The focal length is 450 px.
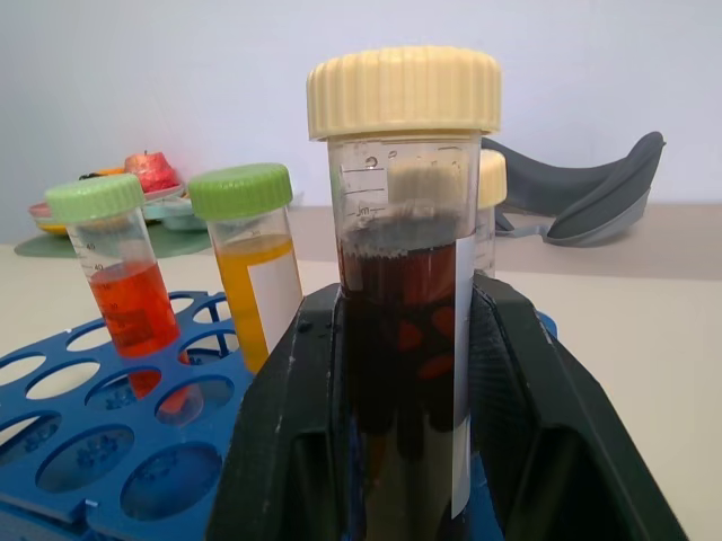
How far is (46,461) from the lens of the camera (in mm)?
132

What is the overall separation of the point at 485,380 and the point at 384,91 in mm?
48

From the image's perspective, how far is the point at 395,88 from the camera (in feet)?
0.209

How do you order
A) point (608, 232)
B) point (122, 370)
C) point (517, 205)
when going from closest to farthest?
point (122, 370) < point (608, 232) < point (517, 205)

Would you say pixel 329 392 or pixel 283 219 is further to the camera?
pixel 283 219

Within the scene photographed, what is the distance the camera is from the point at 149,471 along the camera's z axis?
0.433ft

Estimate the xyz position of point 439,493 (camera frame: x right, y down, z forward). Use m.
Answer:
(0.016, 0.042, 0.083)

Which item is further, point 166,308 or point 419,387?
point 166,308

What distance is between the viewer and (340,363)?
0.217 ft

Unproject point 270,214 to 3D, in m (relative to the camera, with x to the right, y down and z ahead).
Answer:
(-0.026, -0.017, 0.139)

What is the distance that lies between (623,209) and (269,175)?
1.000 ft

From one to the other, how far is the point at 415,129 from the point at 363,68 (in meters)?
0.012

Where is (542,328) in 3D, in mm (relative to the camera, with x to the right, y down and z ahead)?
(29, 9, 69)

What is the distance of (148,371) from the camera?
17.8 centimetres

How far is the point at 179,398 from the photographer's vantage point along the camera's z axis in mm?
166

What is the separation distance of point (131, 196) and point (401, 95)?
0.143 metres

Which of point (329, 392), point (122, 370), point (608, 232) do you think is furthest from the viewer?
point (608, 232)

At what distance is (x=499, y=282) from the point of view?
0.283 ft

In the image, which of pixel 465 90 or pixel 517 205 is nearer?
pixel 465 90

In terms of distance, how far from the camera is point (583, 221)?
1.115 ft

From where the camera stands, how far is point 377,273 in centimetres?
7.2

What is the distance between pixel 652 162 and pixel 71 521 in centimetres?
40.3
